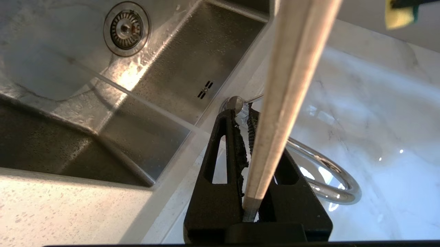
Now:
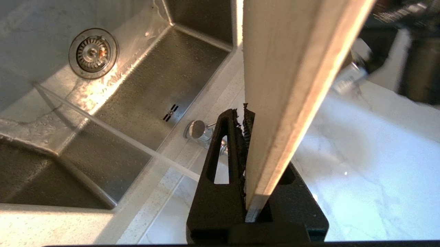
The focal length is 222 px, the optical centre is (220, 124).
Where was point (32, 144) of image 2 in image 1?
[74, 122]
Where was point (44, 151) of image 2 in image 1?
[84, 130]
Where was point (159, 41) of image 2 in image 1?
[190, 16]
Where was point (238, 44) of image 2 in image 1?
[275, 14]
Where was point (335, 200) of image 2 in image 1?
[386, 182]
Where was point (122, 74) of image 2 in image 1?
[154, 51]
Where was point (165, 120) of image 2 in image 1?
[199, 97]
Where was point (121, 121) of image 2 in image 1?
[155, 99]
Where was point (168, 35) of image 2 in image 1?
[199, 9]
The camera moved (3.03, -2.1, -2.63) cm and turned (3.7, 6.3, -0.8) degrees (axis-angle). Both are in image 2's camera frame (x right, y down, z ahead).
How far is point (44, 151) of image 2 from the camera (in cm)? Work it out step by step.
Same point in image 1: (84, 130)
Lens distortion: small
Corrected for the turn = (84, 130) rotated by (-3.7, -6.3, 0.8) degrees = (47, 143)
Parallax in y = 143 - 151 = -8 px, too small to triangulate
Depth by eye ~ 48.4 cm
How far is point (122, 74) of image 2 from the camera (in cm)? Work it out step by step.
Same point in image 1: (154, 51)
Lens distortion: small
Corrected for the turn = (154, 51) rotated by (-3.7, -6.3, 0.8) degrees = (129, 63)
Parallax in y = 63 - 74 = -11 px
Pixels from centre = 63 - 124 = -61 px
Depth = (focal length * move down - pixels from centre * move ahead) / parallax = (222 * (-2.1) - (-61) * (-2.63)) / (-11) = (-466.2 - 160.43) / (-11) = -626.63 / (-11) = 57.0 cm
